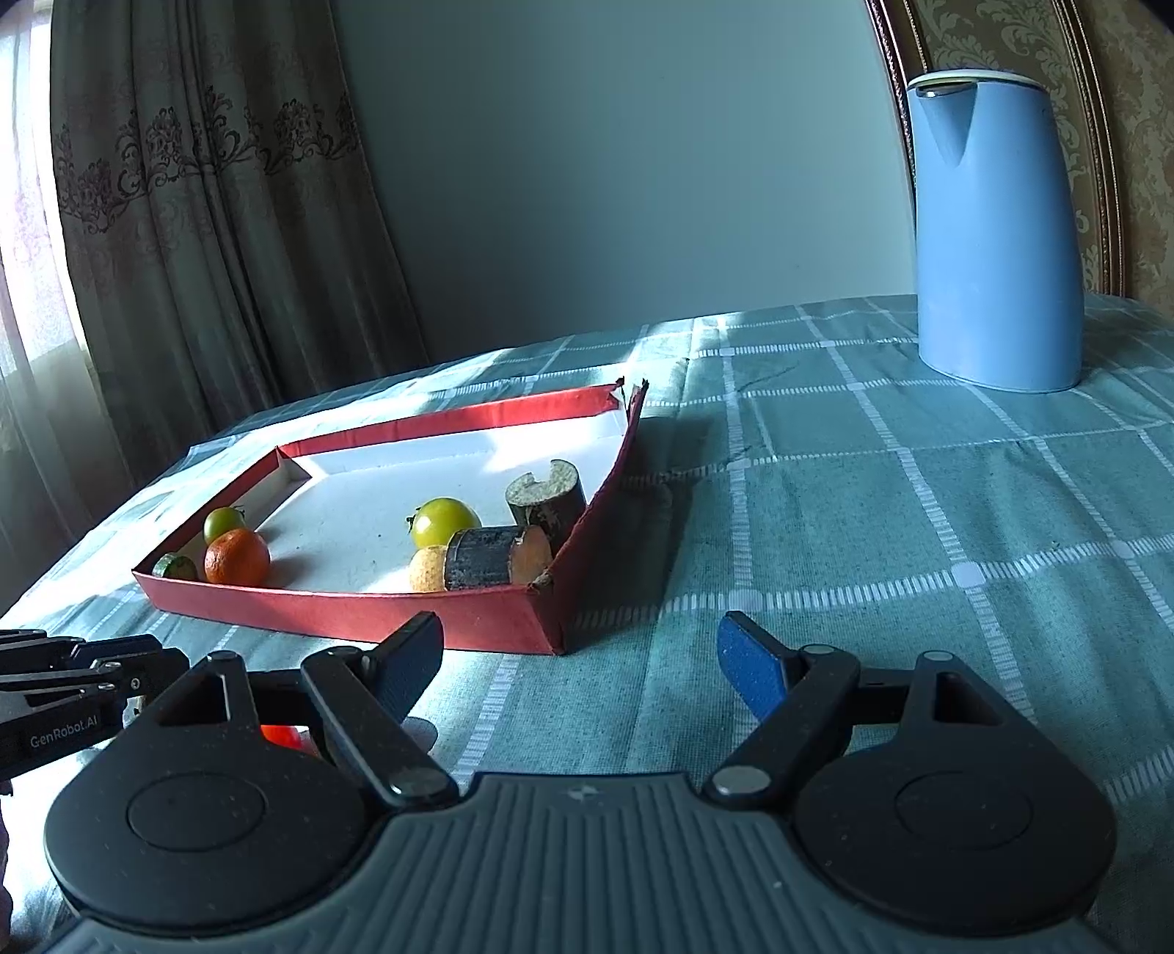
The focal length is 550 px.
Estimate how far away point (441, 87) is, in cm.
103.0
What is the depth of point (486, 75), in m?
0.98
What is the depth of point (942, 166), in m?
0.27
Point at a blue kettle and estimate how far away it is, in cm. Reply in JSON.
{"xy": [1000, 286], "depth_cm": 27.1}
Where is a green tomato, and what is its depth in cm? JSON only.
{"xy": [434, 525], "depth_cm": 25.4}
